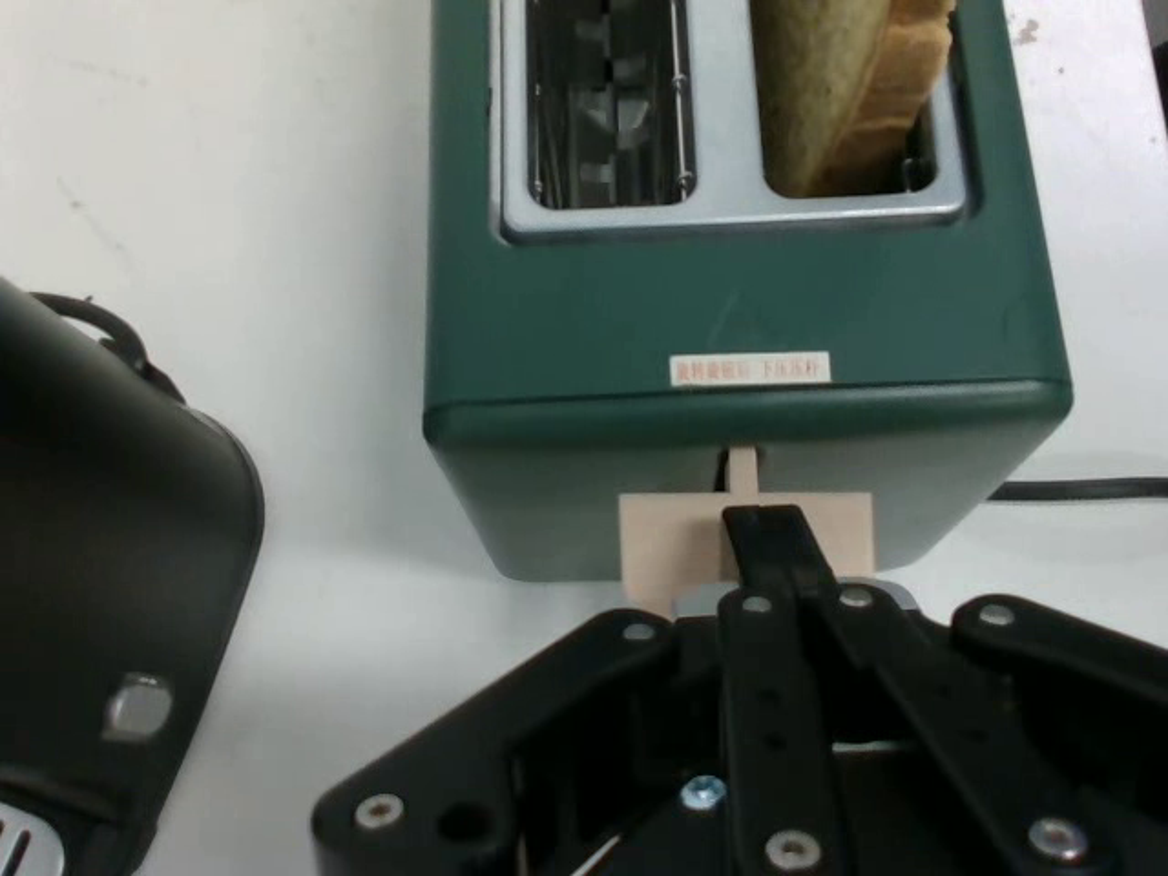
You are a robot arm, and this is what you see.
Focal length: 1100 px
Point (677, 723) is 20.6 cm above the tabletop.
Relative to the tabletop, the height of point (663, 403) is 15.9 cm.
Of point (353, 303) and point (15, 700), point (353, 303) is lower.
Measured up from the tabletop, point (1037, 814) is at 25.2 cm.
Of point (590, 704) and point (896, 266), point (590, 704) is higher.
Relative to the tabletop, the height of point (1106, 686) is 21.7 cm.
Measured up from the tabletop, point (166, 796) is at 0.0 cm.
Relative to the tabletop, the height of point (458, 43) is 16.0 cm.
